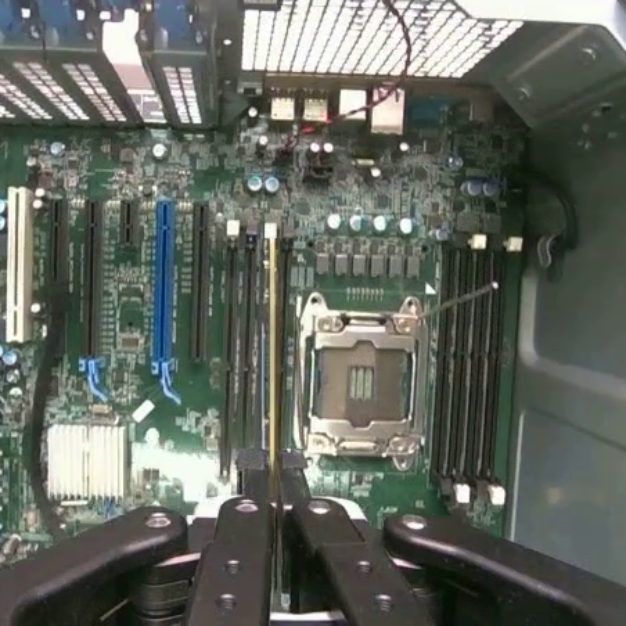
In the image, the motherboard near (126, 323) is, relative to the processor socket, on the left.
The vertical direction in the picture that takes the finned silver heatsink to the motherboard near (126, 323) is up.
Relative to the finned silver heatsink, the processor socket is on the right in the image.
